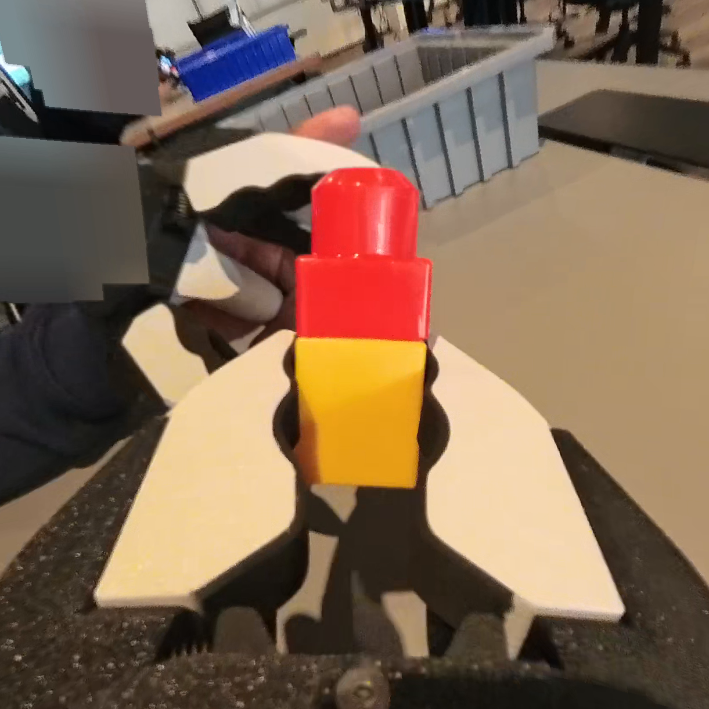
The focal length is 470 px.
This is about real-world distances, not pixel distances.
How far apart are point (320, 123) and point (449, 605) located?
20.2cm

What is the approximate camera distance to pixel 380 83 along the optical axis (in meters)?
0.616

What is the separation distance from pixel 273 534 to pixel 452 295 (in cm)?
29.5

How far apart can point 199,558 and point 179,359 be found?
125 millimetres

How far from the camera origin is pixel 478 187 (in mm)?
462

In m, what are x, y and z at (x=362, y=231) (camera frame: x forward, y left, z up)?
(0.110, -0.002, 0.028)

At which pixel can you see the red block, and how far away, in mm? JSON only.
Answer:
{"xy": [362, 287], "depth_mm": 110}

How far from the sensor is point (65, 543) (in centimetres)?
6.8

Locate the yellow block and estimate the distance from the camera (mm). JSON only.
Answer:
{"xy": [359, 414], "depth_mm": 115}

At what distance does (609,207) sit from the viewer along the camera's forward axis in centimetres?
36.1

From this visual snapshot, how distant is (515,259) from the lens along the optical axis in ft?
1.154

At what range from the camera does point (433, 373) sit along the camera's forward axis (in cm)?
11.4

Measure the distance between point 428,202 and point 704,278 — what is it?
24.7cm

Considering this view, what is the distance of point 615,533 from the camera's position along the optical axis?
0.072 m

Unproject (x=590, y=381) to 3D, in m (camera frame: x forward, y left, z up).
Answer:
(0.247, -0.125, -0.015)

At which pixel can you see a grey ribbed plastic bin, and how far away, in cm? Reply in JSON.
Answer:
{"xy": [453, 112], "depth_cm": 42.0}

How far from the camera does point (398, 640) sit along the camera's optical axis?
0.602ft

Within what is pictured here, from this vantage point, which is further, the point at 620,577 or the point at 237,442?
the point at 237,442
